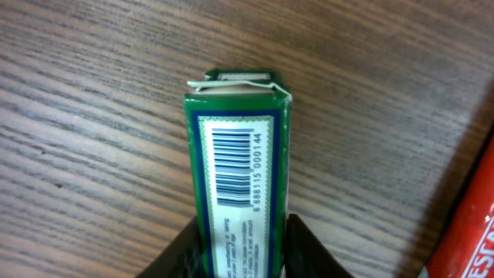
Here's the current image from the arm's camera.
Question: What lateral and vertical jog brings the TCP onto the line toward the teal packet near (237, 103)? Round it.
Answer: Left by 0 cm, up by 5 cm

